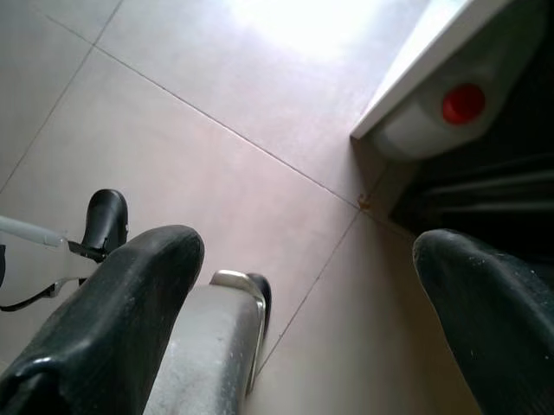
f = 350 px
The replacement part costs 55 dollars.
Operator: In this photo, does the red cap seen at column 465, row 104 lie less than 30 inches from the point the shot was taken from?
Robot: yes
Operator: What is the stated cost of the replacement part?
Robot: 55 dollars.
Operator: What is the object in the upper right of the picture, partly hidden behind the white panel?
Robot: It is a whitish plastic container with a red cap.
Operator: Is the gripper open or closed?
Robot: The gripper is open.
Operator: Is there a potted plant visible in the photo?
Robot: No, there is not.
